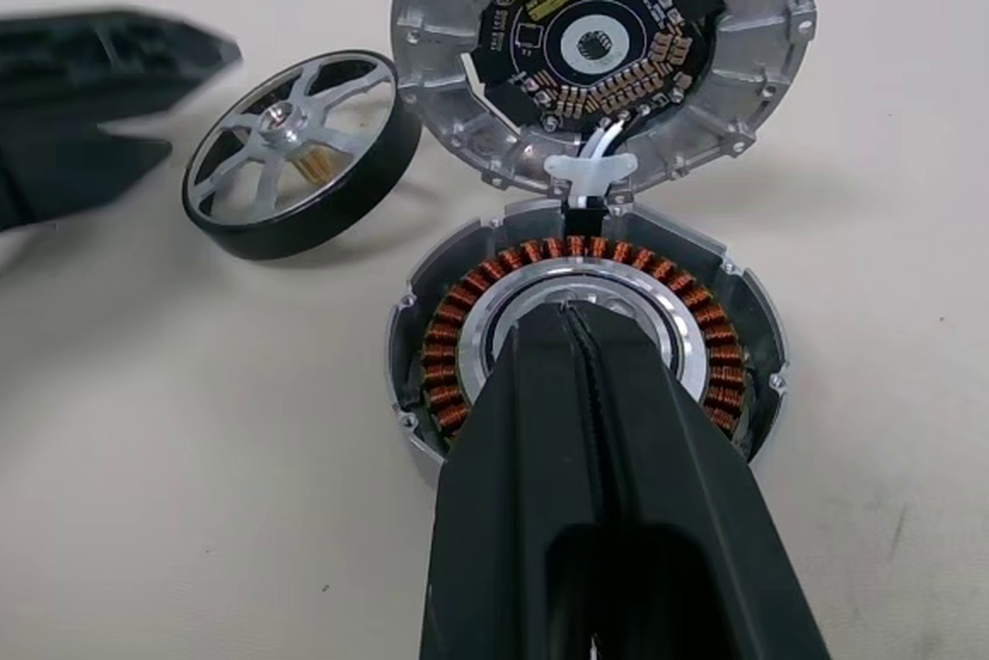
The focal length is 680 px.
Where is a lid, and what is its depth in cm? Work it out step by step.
Pixel: (607, 2)
Edge pixels: (393, 18), (815, 18)
Size in the image = 815 - 393 = 422 px
Physical size: about 8.9 cm
Depth = focal length * physical size / size in the image = 680 * 8.9 / 422 = 14.3 cm
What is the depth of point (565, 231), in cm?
18.9
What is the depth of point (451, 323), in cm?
17.0
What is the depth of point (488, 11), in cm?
14.9
